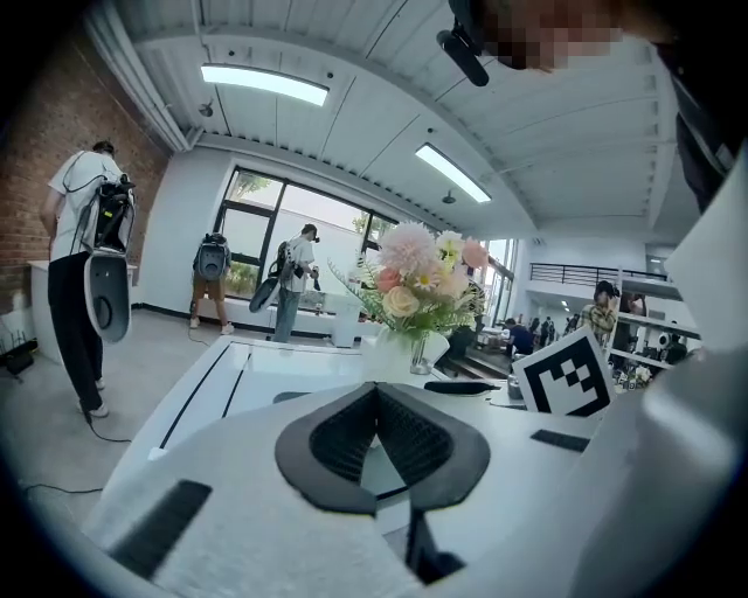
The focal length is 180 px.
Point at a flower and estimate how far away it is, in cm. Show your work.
Pixel: (399, 301)
Edges: (389, 291), (412, 315)
Apparent size = √((412 − 389)² + (315 − 291)²) = 33 px
Real size ≈ 3.9 cm
Depth = focal length × real size ÷ apparent size = 180 × 3.9 ÷ 33 = 21.3 cm
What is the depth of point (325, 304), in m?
3.226
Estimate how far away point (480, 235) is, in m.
3.299
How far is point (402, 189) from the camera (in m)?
2.822
